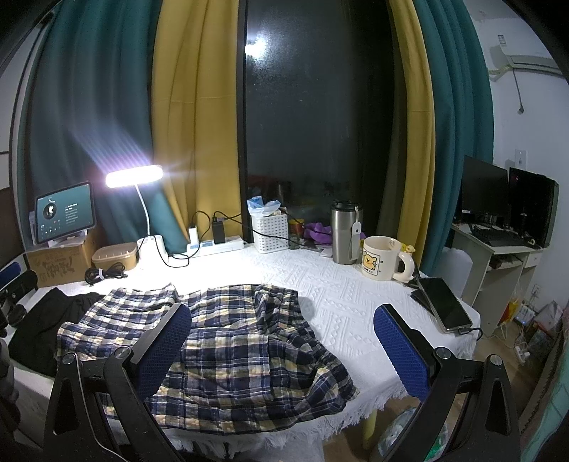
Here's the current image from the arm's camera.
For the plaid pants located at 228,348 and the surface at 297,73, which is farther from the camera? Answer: The surface at 297,73
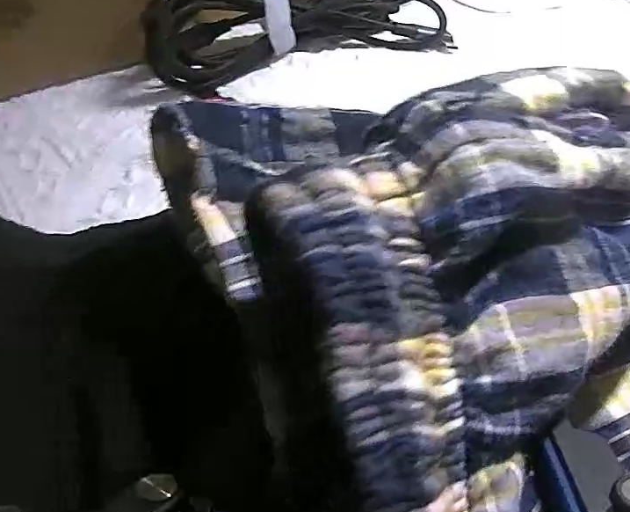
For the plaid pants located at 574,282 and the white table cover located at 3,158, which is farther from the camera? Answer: The white table cover
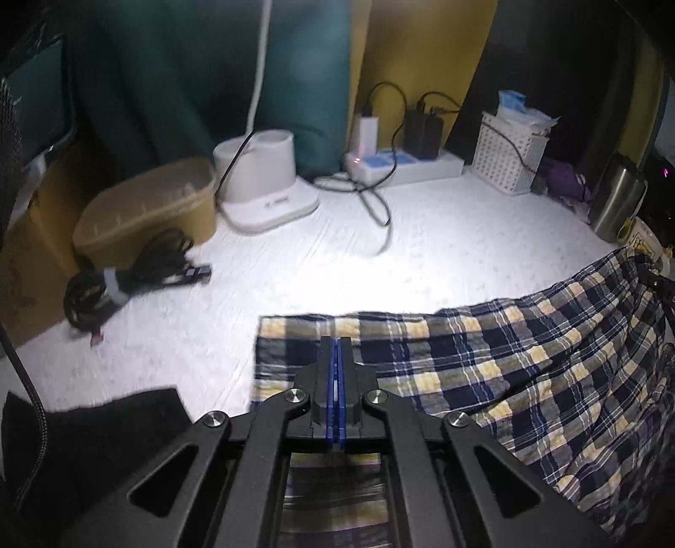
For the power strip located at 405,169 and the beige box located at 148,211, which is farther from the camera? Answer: The power strip
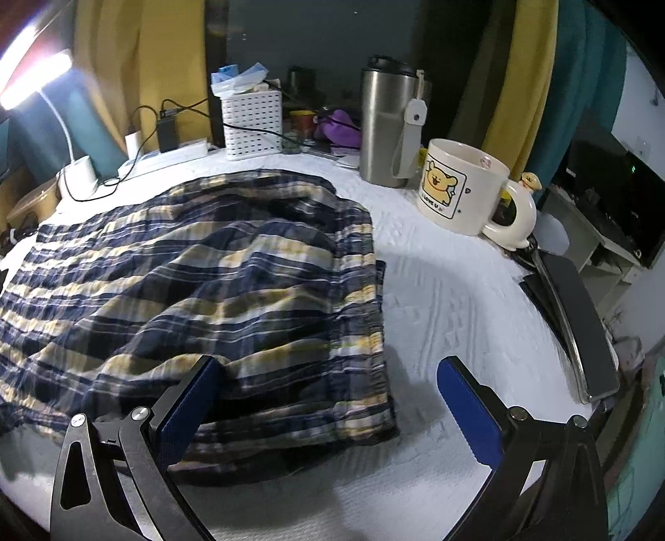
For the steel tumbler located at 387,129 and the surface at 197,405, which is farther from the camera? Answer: The steel tumbler located at 387,129
